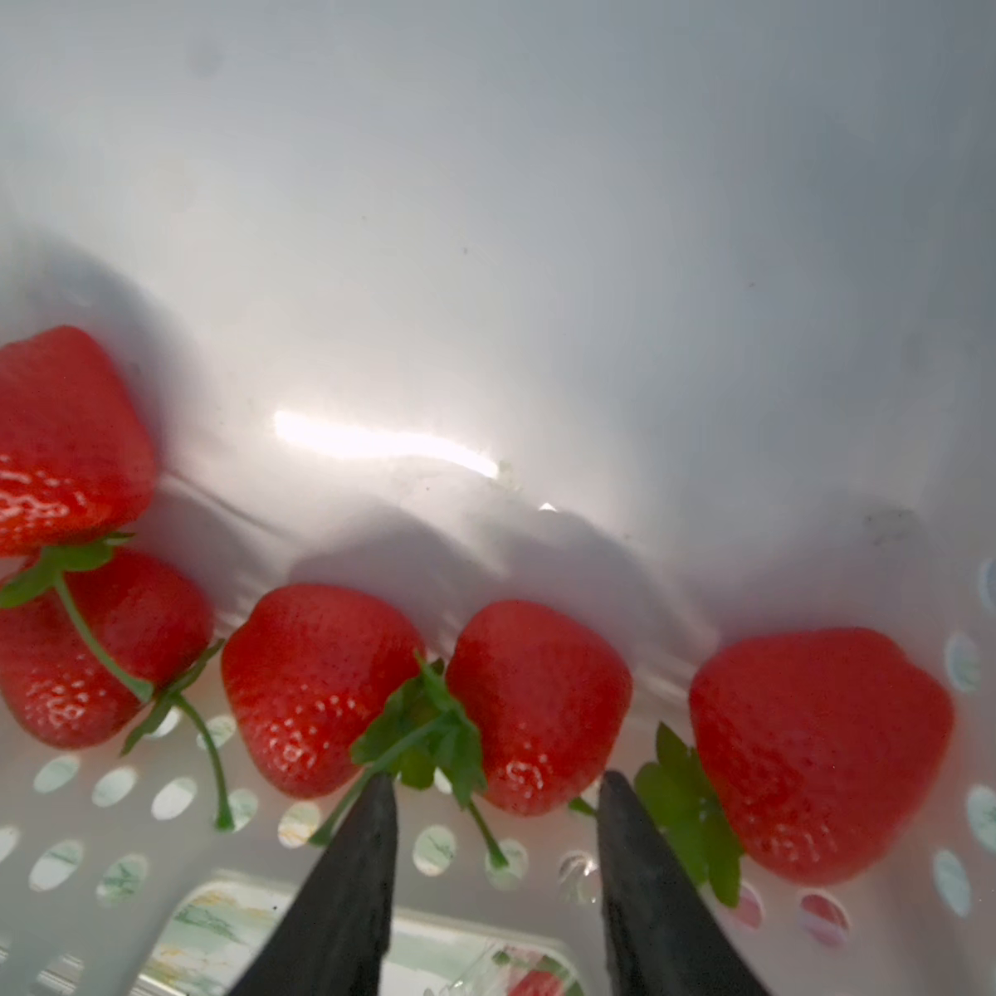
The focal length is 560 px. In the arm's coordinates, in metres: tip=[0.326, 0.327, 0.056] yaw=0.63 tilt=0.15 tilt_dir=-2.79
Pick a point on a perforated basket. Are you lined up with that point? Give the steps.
Perforated basket: pixel (707, 323)
Going straight down, the gripper lands at: (489, 739)
Gap right in the picture ≈ 0.034 m
Gap up in the picture ≈ 0.069 m
Picture right, in the arm's axes = (cos(yaw), sin(yaw)) = (cos(0.63), sin(0.63)) = (0.808, 0.589)
Picture up, in the arm's axes = (-sin(yaw), cos(yaw)) = (-0.589, 0.808)
Move = gap right × picture right + gap up × picture up = 0.034 × (0.808, 0.589) + 0.069 × (-0.589, 0.808) = (-0.013, 0.076) m
New position = tip + move = (0.326, 0.327) + (-0.013, 0.076) = (0.313, 0.403) m
Distance to move = √((-0.013)² + 0.076²) = 0.077 m
Lined up (within 0.02 m)? 0.077 ≥ 0.02, so no
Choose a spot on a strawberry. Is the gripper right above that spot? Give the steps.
Strawberry: pixel (26, 458)
Going straight down, the gripper lands at: (489, 739)
Gap right in the picture ≈ -0.090 m
Gap up in the picture ≈ 0.047 m
Picture right, in the arm's axes = (cos(yaw), sin(yaw)) = (cos(0.63), sin(0.63)) = (0.808, 0.589)
Picture up, in the arm's axes = (-sin(yaw), cos(yaw)) = (-0.589, 0.808)
Move = gap right × picture right + gap up × picture up = -0.090 × (0.808, 0.589) + 0.047 × (-0.589, 0.808) = (-0.100, -0.015) m
New position = tip + move = (0.326, 0.327) + (-0.100, -0.015) = (0.226, 0.312) m
Distance to move = √((-0.100)² + (-0.015)²) = 0.101 m
Lined up (within 0.02 m)? 0.101 ≥ 0.02, so no
